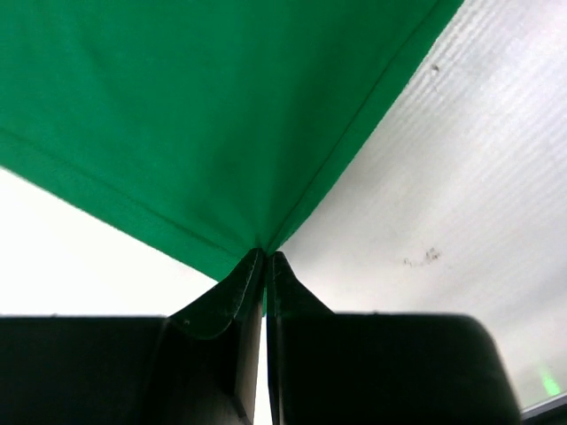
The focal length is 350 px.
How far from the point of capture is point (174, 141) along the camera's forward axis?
14.4 cm

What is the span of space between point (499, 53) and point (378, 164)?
5.3 centimetres

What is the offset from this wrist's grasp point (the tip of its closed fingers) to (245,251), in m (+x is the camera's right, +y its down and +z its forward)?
(-0.011, -0.001, 0.022)

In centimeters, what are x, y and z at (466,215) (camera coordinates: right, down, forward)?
(8.0, -0.1, 14.7)

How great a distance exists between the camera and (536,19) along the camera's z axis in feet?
0.343

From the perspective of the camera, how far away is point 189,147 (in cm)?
14.5

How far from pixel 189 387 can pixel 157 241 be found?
14.6 cm

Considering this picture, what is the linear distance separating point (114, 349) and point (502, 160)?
0.476 feet

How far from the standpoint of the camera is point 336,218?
158mm

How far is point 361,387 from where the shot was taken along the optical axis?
0.098 ft

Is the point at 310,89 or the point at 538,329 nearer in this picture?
the point at 310,89

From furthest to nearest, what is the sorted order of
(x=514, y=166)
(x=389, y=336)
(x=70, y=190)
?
(x=70, y=190)
(x=514, y=166)
(x=389, y=336)

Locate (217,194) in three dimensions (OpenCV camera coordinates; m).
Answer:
(-0.028, -0.011, 0.156)

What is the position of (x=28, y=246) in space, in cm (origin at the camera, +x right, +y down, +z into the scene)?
(-14.7, 1.7, 20.0)

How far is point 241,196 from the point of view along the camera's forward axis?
0.506ft

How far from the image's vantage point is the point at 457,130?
12.7 centimetres

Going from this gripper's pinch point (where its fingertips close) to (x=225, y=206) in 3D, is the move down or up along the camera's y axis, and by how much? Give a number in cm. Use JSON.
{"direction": "up", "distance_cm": 2.2}

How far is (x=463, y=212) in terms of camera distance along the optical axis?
146 millimetres

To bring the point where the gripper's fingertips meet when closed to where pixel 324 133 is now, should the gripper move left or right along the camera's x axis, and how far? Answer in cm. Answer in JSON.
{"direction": "right", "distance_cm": 2.3}

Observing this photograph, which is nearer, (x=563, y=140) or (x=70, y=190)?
(x=563, y=140)

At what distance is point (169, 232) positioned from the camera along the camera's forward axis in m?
0.174

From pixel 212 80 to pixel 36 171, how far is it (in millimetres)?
103

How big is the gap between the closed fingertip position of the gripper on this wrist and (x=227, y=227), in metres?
0.029

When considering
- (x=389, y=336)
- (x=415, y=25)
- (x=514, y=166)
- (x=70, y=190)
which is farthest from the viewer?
(x=70, y=190)

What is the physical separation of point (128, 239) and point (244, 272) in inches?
3.88

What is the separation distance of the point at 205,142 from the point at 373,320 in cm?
12.2

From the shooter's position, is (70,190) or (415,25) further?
(70,190)
